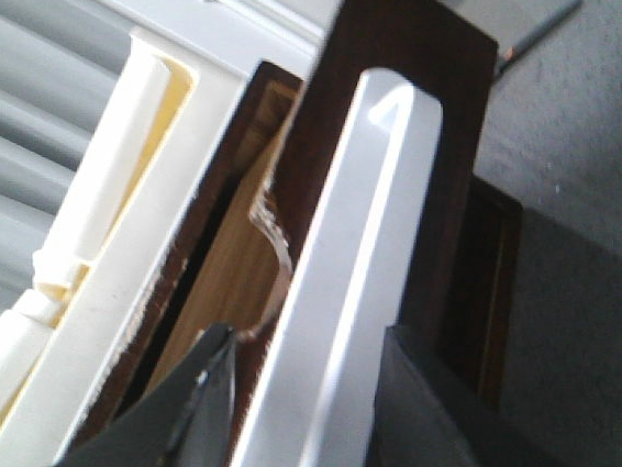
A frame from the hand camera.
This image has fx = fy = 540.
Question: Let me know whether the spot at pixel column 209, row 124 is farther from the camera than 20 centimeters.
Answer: yep

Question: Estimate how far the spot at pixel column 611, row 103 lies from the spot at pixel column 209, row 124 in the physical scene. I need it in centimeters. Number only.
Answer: 25.6

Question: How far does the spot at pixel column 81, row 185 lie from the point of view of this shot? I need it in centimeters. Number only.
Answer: 28.4

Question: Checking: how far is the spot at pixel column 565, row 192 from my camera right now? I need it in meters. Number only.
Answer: 0.353

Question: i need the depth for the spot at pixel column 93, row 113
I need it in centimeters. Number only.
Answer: 88.5

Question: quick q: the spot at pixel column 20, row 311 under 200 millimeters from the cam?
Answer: nope

